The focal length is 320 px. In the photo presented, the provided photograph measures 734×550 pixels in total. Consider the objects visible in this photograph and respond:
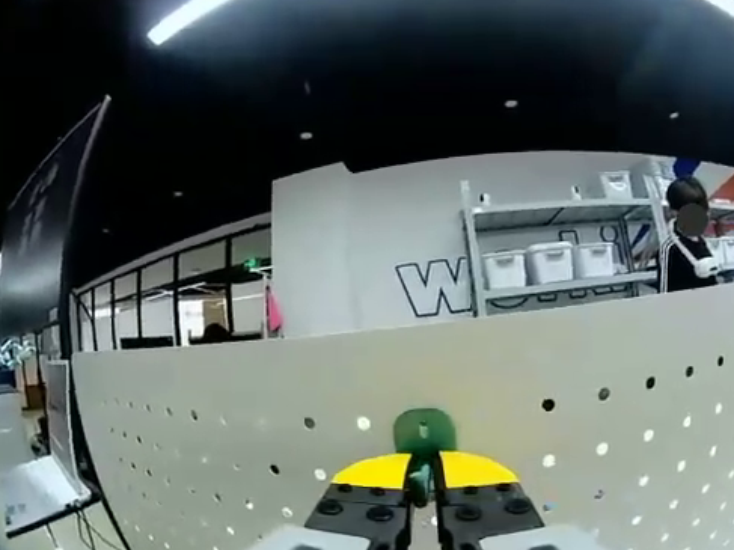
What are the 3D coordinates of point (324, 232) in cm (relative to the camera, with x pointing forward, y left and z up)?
(270.3, 36.4, 36.1)

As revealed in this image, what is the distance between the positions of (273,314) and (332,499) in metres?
2.571

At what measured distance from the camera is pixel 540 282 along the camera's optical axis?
5.905ft

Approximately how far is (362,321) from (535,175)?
1993 millimetres

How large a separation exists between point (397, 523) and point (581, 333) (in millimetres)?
96

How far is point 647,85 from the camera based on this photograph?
4.720 ft

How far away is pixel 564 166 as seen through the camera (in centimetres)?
240.1

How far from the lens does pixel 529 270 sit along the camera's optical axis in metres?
1.873

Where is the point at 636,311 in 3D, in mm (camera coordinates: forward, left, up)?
(96, -109, -13)

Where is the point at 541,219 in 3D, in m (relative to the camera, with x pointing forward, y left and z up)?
(2.167, -1.322, 0.458)

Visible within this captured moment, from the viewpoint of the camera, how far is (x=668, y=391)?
0.085 m

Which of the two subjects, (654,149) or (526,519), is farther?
(654,149)

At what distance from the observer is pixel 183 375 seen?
0.150 metres

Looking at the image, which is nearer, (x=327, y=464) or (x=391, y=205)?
(x=327, y=464)

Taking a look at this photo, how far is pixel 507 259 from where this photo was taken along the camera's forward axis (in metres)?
1.865

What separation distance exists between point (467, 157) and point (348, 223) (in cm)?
121.8

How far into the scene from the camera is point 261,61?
165.8 centimetres

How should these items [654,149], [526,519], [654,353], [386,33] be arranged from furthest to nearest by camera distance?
[654,149], [386,33], [654,353], [526,519]

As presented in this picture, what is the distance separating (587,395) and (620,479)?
51 mm

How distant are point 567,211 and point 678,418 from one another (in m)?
2.386

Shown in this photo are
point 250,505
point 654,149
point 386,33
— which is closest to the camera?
point 250,505

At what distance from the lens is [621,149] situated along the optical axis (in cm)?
231.6

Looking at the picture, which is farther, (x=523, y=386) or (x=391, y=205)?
(x=391, y=205)
